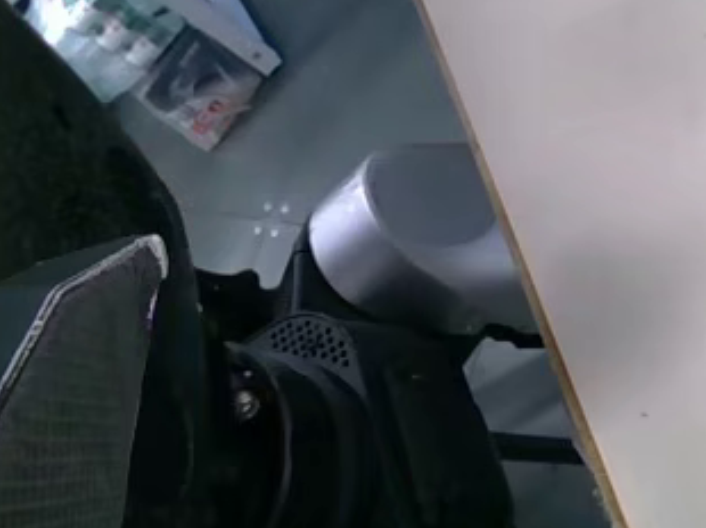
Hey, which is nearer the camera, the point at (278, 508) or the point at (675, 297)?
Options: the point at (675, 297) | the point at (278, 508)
the point at (675, 297)
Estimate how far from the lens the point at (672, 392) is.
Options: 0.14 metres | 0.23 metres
0.14 metres
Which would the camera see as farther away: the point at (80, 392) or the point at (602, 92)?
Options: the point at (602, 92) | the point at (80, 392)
the point at (602, 92)
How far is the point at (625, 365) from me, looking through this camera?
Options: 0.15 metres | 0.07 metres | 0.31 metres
0.15 metres
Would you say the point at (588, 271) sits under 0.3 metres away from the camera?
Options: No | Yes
Yes
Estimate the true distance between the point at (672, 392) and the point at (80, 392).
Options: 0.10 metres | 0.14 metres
0.10 metres
